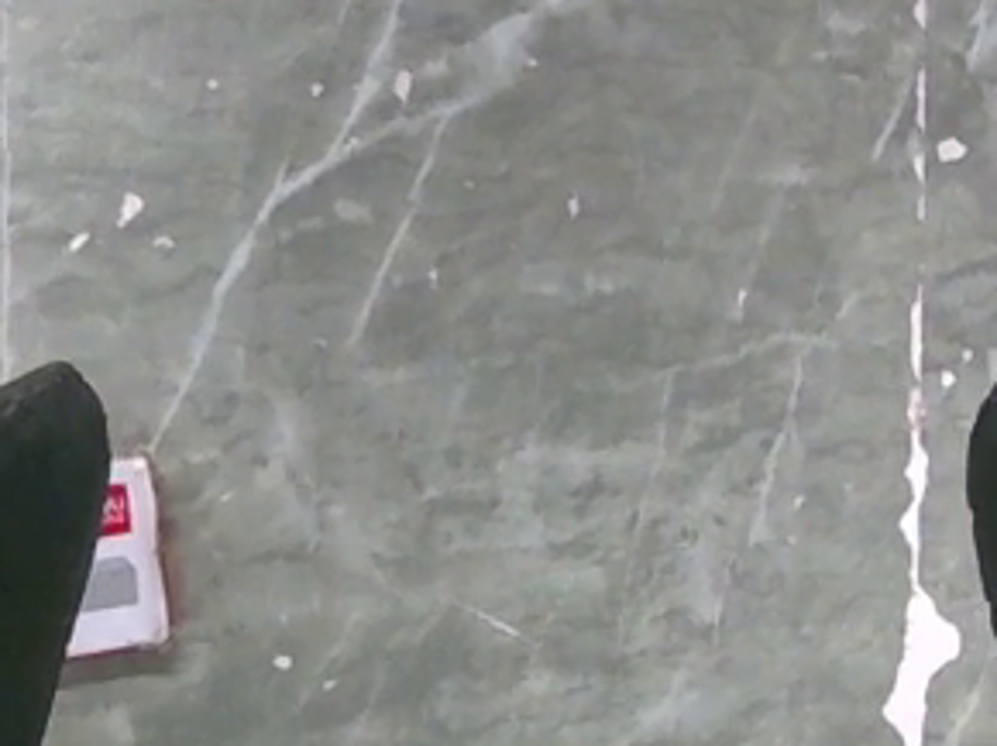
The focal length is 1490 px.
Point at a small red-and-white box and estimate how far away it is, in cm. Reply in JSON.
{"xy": [128, 610], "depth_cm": 28.8}
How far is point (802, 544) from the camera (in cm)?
35.2
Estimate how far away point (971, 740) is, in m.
0.355
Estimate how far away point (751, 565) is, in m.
0.347
